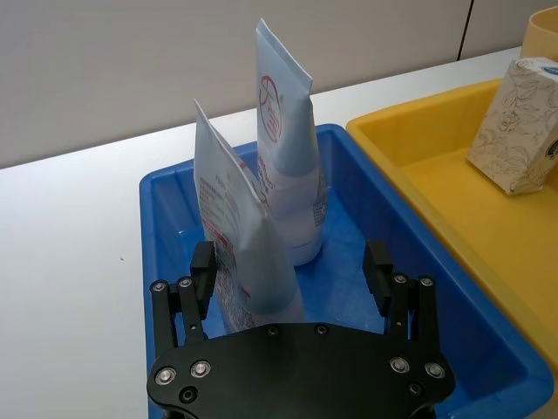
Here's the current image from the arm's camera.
the spot at (318, 60) distance from lens (m): 0.462
the spot at (157, 134) camera depth (m): 0.440
depth reading for the spot at (105, 97) (m): 0.404
nearest to cam (the spot at (85, 388)|the spot at (64, 275)): spot at (85, 388)
